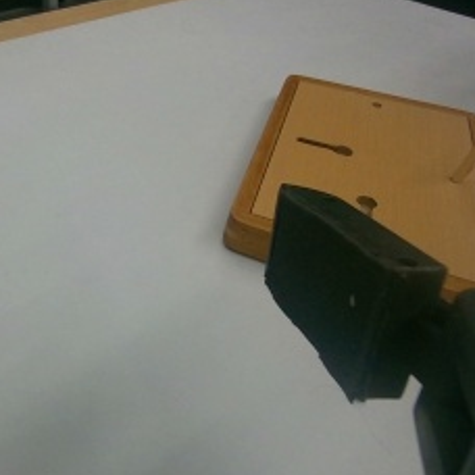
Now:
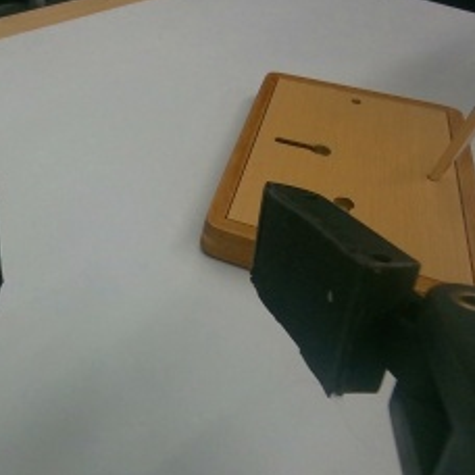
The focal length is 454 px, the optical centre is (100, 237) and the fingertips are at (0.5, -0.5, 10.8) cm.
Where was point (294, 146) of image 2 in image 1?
[316, 146]
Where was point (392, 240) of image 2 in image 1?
[417, 243]
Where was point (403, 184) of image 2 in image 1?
[425, 185]
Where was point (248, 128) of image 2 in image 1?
[271, 127]
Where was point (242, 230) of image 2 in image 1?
[267, 225]
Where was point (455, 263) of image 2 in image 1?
out of view
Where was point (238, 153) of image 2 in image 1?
[261, 151]
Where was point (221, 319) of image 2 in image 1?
[243, 314]
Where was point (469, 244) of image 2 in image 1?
out of view
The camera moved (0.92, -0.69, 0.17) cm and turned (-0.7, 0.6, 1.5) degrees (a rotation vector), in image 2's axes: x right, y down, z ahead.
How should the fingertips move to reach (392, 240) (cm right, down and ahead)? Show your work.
In image 1: (417, 243)
Lens distortion: small
With the camera's turn undone = (417, 243) rotated by (0.7, -0.6, -1.5) degrees = (410, 229)
Parallax in x = 410 − 392 = 18 px
Pixels from centre = 410 − 100 = 310 px
Depth = (focal length × move right − pixels from centre × move ahead) ÷ parallax = (454 × 0.92 − 310 × 0.17) ÷ 18 = (417.68 − 52.7) ÷ 18 = 364.98 ÷ 18 = 20.3 cm
Right of the camera = (x − centre x) × depth ÷ focal length = (392 − 100) × 20.3 ÷ 454 = 13.1 cm
Down from the camera = (y − centre y) × depth ÷ focal length = (240 − 237) × 20.3 ÷ 454 = 0.1 cm
From the fingertips = (right, down, depth) − fingertips = (13.1, 0.1, 20.3) − (0.5, -0.5, 10.8) = (12.6, 0.6, 9.5) cm
Between the fingers? no
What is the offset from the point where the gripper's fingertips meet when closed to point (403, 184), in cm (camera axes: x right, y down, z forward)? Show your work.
In image 1: (425, 185)
Lens distortion: small, but the parallax is too slight for a reliable depth
Depth by eye ≈ 24.0 cm
Right of the camera ≈ 16.2 cm
Down from the camera ≈ -2.9 cm
From the fingertips = (right, down, depth) − fingertips = (16.2, -2.9, 24.0) − (0.5, -0.5, 10.8) = (15.7, -2.4, 13.2) cm
Between the fingers? no
